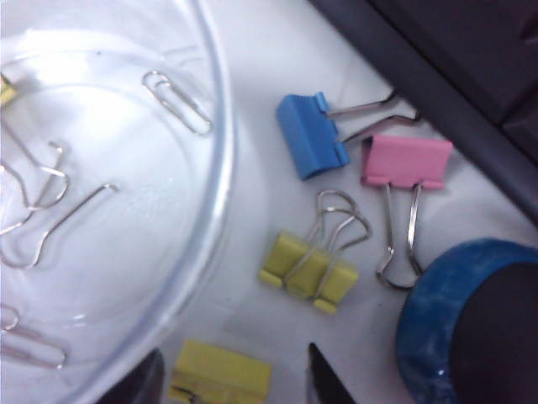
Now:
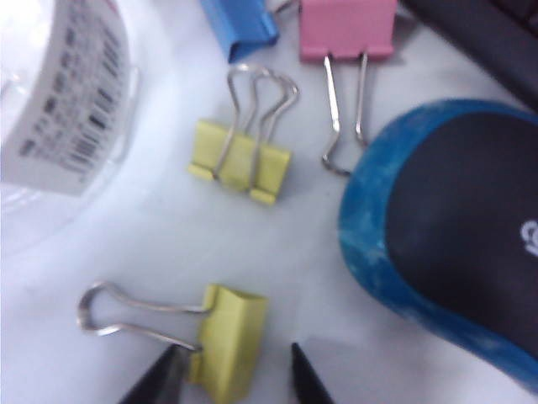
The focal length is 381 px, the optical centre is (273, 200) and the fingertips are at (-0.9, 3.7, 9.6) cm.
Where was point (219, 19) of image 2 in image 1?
[303, 147]
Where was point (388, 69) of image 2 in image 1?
[435, 197]
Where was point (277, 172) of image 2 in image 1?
[344, 288]
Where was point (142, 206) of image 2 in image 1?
[211, 303]
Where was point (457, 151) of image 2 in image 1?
[513, 297]
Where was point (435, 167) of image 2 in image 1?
[494, 310]
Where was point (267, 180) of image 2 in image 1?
[333, 293]
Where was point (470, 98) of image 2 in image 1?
[515, 243]
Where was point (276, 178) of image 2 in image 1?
[342, 292]
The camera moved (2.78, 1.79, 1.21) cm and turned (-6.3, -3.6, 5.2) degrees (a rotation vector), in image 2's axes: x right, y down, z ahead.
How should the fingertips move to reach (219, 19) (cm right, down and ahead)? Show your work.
In image 1: (303, 147)
Lens distortion: small
Without the rotation = (303, 147) rotated by (6.3, 3.6, -5.2) degrees = (321, 99)
Parallax in x = 321 - 219 = 102 px
Pixels from centre = 321 - 273 = 48 px
Depth = (focal length * move right - pixels from centre * move ahead) / parallax = (381 * 2.78 - 48 * 1.21) / 102 = (1059.18 - 58.08) / 102 = 1001.1 / 102 = 9.8 cm
Right of the camera = (x - centre x) * depth / focal length = (219 - 273) * 9.8 / 381 = -1.4 cm
Down from the camera = (y - centre y) * depth / focal length = (19 - 200) * 9.8 / 381 = -4.7 cm
Offset = (right, down, depth) - fingertips = (-1.4, -4.7, 9.8) - (-0.9, 3.7, 9.6) = (-0.5, -8.4, 0.2) cm
Between the fingers? no
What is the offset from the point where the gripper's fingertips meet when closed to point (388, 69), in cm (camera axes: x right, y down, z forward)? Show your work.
In image 1: (435, 197)
Lens distortion: small
Without the rotation = (435, 197) rotated by (6.3, 3.6, -5.2) degrees = (463, 138)
Parallax in x = 463 - 388 = 75 px
Pixels from centre = 463 - 273 = 190 px
Depth = (focal length * move right - pixels from centre * move ahead) / parallax = (381 * 2.78 - 190 * 1.21) / 75 = (1059.18 - 229.9) / 75 = 829.28 / 75 = 11.1 cm
Right of the camera = (x - centre x) * depth / focal length = (388 - 273) * 11.1 / 381 = 3.4 cm
Down from the camera = (y - centre y) * depth / focal length = (69 - 200) * 11.1 / 381 = -3.8 cm
Offset = (right, down, depth) - fingertips = (3.4, -3.8, 11.1) - (-0.9, 3.7, 9.6) = (4.3, -7.5, 1.5) cm
Between the fingers? no
